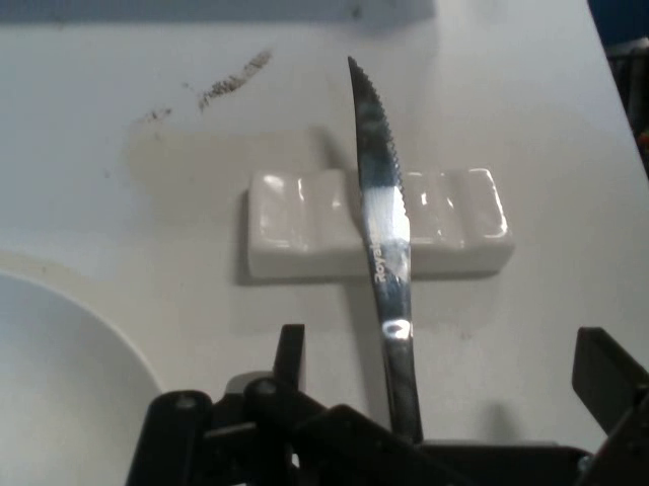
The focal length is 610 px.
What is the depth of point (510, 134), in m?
0.286
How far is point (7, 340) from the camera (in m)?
0.206
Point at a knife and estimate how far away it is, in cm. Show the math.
Position in the image: (385, 244)
Opposite edges: (367, 251), (409, 246)
Apparent size = √((409 − 367)² + (251 − 246)²) = 42 px
Actual size ≈ 1.6 cm
Distance from the camera = focal length × actual size ÷ apparent size = 610 × 1.6 ÷ 42 = 23.2 cm
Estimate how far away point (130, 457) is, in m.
0.197
